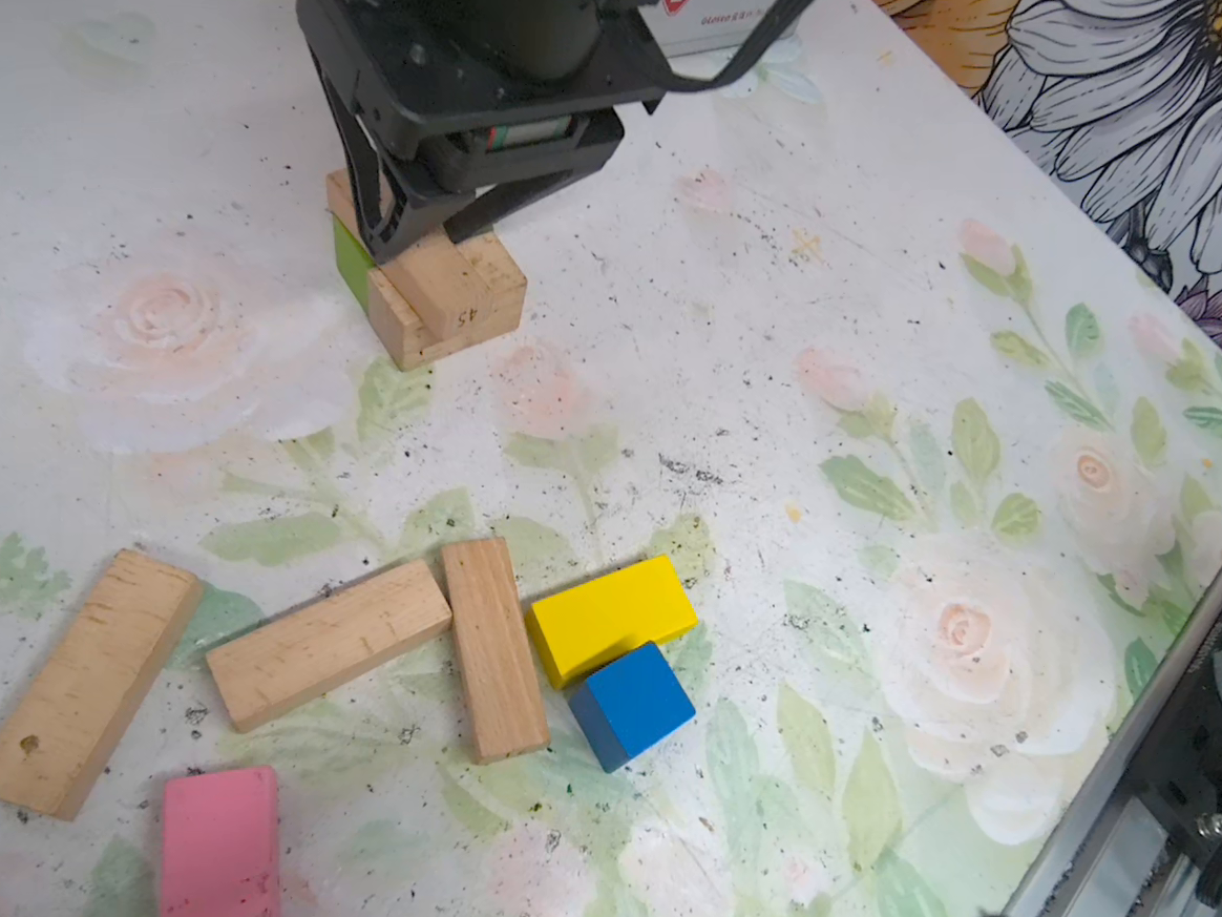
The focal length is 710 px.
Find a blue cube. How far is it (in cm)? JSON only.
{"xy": [631, 702], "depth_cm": 24.3}
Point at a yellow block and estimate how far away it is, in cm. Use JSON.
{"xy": [613, 615], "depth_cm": 27.1}
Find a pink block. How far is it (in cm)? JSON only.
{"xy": [219, 861], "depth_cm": 20.5}
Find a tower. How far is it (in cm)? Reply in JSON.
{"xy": [447, 287], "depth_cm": 28.1}
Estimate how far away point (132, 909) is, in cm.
20.7
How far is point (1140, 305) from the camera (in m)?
0.489
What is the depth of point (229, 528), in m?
0.258
